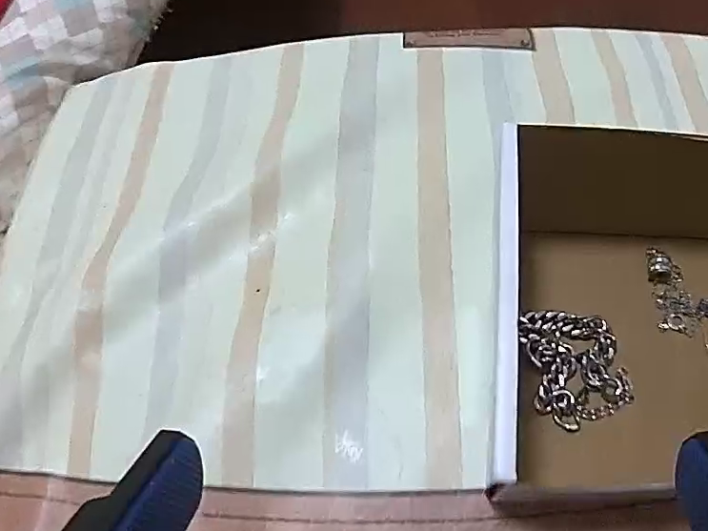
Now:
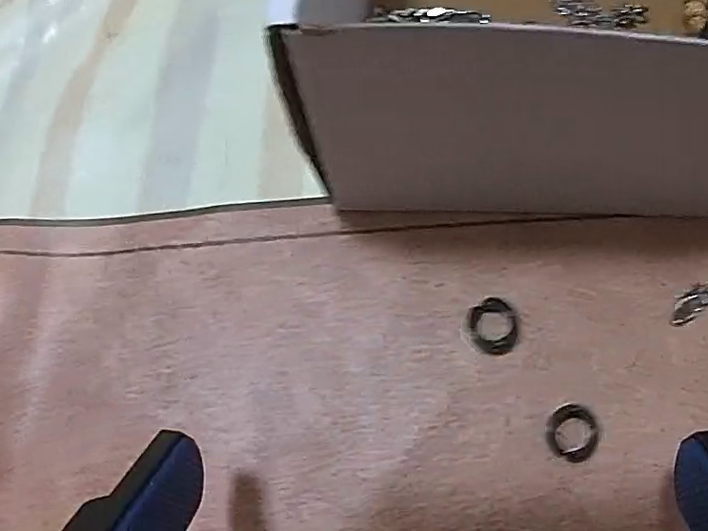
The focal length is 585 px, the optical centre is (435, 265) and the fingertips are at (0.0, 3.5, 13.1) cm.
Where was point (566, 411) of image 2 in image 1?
out of view
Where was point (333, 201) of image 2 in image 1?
[490, 496]
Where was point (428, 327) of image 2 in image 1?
out of view
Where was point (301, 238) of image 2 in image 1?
[465, 522]
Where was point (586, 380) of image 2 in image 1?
out of view
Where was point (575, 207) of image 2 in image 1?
[663, 501]
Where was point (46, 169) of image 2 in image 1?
[227, 441]
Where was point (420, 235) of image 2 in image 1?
[553, 520]
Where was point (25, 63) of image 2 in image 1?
[170, 309]
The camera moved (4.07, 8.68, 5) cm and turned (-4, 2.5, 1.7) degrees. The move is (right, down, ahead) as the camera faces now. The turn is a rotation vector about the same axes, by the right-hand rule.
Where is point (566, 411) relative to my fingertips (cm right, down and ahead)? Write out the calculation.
Same point in image 1: out of view, so can't triangulate
Estimated depth ≈ 13.6 cm
Right of the camera ≈ 3.2 cm
Down from the camera ≈ 3.5 cm
Offset = (right, down, depth) - fingertips = (3.2, 3.5, 13.6) - (0.0, 3.5, 13.1) = (3.2, 0.0, 0.5) cm
Would closing now pinch that exact spot? maybe
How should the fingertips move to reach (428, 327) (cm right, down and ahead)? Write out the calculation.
Same point in image 1: out of view, so can't triangulate
Estimated depth ≈ 14.5 cm
Right of the camera = (x - centre x) * depth / focal length = (428 - 435) * 14.5 / 585 = -0.2 cm
Down from the camera = (y - centre y) * depth / focal length = (327 - 265) * 14.5 / 585 = 1.5 cm
Offset = (right, down, depth) - fingertips = (-0.2, 1.5, 14.5) - (0.0, 3.5, 13.1) = (-0.2, -2.0, 1.4) cm
Would closing now pinch that exact spot? no
